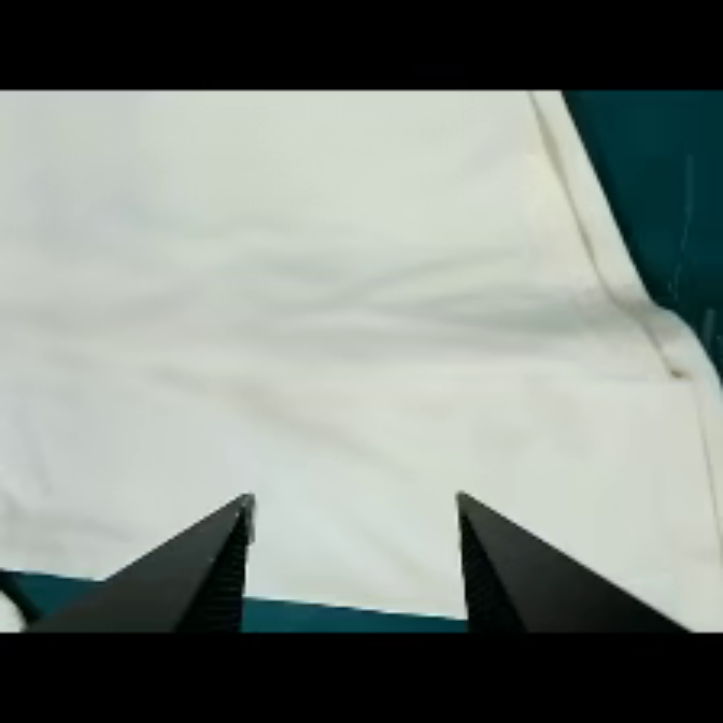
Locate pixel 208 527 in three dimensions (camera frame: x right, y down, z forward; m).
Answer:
(-0.021, 0.025, 0.146)

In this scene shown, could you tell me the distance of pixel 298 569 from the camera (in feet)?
1.20

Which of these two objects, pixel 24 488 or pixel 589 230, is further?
pixel 24 488

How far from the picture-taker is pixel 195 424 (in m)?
0.36

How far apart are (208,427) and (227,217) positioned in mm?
101

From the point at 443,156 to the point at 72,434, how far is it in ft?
0.77

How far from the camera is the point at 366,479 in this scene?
341 mm

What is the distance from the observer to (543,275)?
0.29 m

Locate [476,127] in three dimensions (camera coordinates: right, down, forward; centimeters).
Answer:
(6.3, -10.6, 28.6)

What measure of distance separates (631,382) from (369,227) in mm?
122

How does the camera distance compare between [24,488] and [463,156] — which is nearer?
[463,156]

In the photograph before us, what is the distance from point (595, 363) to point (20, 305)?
0.28m

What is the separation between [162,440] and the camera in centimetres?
37.4

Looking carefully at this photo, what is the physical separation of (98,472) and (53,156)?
16.0cm

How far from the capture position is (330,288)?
0.32m

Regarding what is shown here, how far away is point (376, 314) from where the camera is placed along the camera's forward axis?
32.0cm

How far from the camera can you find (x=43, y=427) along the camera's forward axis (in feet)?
1.29

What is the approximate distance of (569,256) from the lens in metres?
0.29

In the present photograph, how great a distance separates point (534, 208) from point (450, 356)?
68 mm

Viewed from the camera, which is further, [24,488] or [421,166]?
[24,488]

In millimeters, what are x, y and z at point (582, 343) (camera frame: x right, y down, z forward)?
(106, -23, 293)
